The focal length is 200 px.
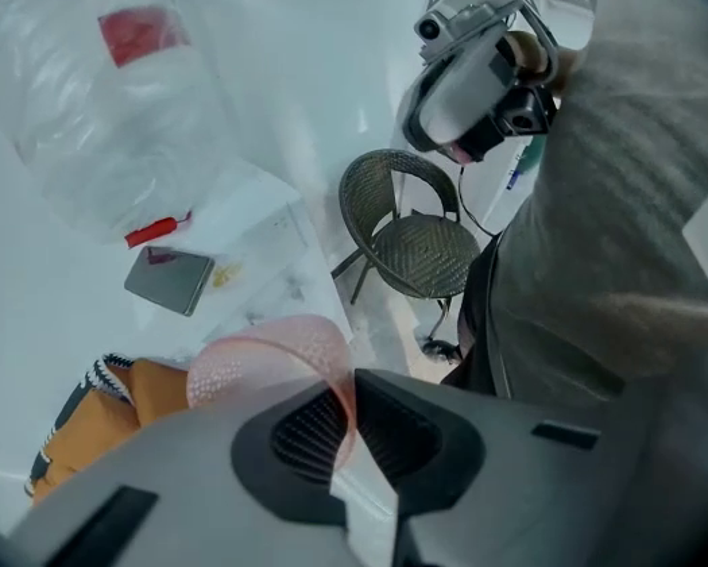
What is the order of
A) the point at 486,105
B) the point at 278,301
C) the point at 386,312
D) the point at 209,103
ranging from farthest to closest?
the point at 386,312 > the point at 278,301 > the point at 209,103 > the point at 486,105

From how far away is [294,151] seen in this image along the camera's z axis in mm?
520

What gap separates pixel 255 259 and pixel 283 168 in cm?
40.3

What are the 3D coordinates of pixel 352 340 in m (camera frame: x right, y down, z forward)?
(-0.006, 0.291, 1.016)

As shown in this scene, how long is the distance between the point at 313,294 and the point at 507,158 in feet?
2.78

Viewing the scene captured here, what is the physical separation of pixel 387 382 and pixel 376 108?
872 mm

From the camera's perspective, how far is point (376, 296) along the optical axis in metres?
1.12

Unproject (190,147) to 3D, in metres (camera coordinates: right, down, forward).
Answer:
(-0.202, -0.165, 0.178)

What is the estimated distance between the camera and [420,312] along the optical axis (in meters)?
1.05

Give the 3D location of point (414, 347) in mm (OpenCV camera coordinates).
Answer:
(299, 319, 970)

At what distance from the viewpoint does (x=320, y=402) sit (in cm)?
8.7

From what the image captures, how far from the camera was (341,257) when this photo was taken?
3.515 feet

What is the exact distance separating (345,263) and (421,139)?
105.1 centimetres

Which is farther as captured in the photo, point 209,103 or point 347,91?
point 347,91

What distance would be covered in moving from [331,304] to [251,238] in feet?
1.20

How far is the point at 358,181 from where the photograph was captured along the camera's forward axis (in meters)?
0.63

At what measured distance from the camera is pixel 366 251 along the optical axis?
0.53m

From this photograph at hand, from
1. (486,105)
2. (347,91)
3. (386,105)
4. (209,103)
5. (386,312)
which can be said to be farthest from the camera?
(386,312)

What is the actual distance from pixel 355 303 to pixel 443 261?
0.54 m

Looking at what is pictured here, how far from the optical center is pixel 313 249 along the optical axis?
0.37m

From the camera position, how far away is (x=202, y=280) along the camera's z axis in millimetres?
203

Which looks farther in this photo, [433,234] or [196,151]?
[433,234]

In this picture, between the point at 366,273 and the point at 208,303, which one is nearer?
the point at 208,303
